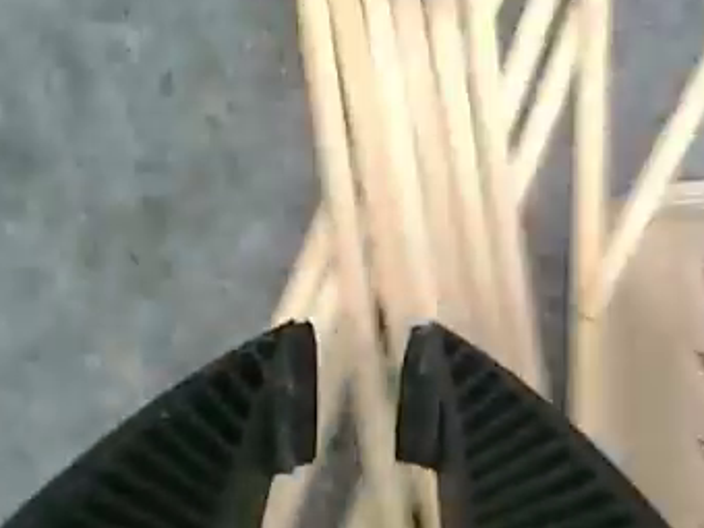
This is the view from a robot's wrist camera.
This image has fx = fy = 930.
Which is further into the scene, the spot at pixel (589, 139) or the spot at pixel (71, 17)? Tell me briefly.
The spot at pixel (589, 139) is farther.
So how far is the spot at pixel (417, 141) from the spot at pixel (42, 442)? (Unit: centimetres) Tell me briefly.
Approximately 8.3 centimetres.
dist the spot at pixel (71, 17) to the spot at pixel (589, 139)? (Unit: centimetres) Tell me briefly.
10.4 centimetres
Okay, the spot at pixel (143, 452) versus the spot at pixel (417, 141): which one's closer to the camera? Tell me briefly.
The spot at pixel (143, 452) is in front.
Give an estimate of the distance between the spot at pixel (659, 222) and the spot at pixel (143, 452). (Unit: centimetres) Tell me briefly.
11.7 centimetres
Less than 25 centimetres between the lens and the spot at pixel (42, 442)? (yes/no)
yes
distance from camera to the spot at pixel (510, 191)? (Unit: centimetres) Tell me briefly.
Estimated at 18.2 centimetres.
